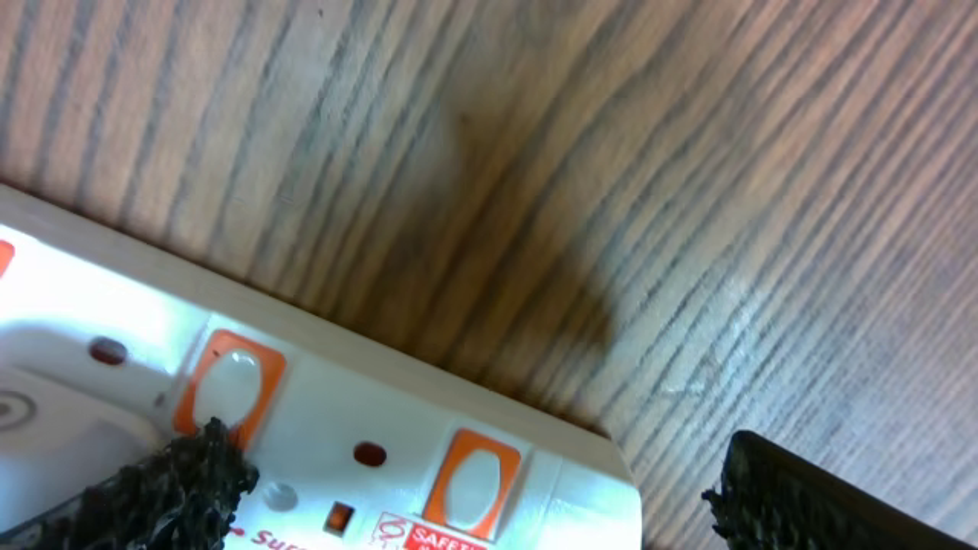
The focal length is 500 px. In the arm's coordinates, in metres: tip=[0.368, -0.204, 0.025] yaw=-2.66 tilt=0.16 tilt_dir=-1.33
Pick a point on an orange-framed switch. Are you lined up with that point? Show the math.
Orange-framed switch: at (229, 381)
Spot straight below the gripper: (481, 419)
Offset right in the image ≈ -0.052 m
Offset up in the image ≈ 0.011 m
Image right, in the arm's axes = (cos(yaw), sin(yaw)) = (cos(-2.66), sin(-2.66)) = (-0.886, -0.463)
Image up, in the arm's axes = (-sin(yaw), cos(yaw)) = (0.463, -0.886)
Move = offset right · image right + offset up · image up = -0.052 · (-0.886, -0.463) + 0.011 · (0.463, -0.886) = (0.051, 0.014) m
Goal = tip + move = (0.368, -0.204) + (0.051, 0.014) = (0.419, -0.190) m
Length of the move = √(0.051² + 0.014²) = 0.053 m
Lined up (within 0.02 m)? 0.053 ≥ 0.02, so no
